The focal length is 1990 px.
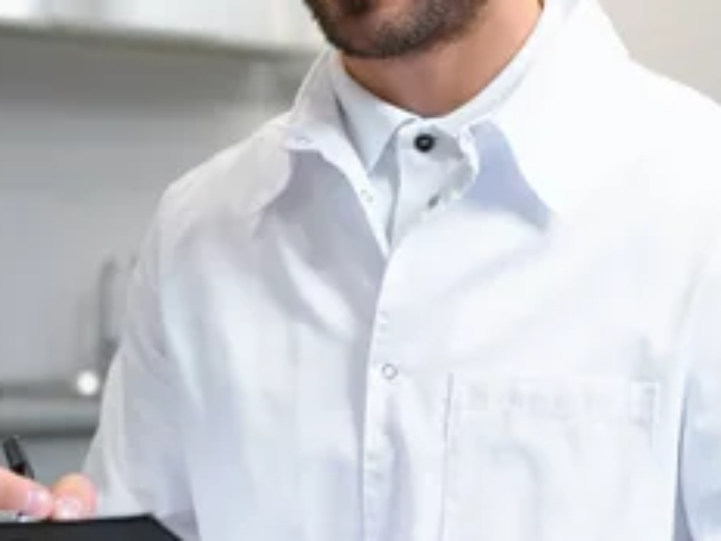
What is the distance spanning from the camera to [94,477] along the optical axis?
1447mm

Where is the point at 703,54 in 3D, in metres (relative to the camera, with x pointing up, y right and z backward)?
(0.60, 0.95, -5.43)

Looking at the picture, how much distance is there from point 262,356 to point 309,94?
189 millimetres

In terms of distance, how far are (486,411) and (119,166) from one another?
3.20 m

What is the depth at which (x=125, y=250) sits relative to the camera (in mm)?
4371

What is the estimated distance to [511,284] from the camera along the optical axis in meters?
1.28

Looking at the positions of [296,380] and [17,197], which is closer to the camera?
[296,380]

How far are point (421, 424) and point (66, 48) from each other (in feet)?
10.3

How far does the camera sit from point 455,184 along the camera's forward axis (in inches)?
52.2

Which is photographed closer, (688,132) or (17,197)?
(688,132)

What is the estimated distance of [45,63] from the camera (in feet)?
14.0

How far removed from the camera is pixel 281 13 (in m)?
4.29

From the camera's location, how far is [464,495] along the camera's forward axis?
1249mm

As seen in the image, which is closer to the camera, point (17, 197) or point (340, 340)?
point (340, 340)

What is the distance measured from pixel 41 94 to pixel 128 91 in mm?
210

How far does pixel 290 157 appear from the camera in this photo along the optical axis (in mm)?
1397

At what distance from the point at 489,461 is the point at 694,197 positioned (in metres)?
0.21

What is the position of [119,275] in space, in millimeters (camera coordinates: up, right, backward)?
(-9, -503, -4270)

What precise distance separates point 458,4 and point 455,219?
0.14m

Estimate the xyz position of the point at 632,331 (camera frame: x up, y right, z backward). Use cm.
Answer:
(-4, 17, -124)

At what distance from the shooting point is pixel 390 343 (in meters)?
1.28
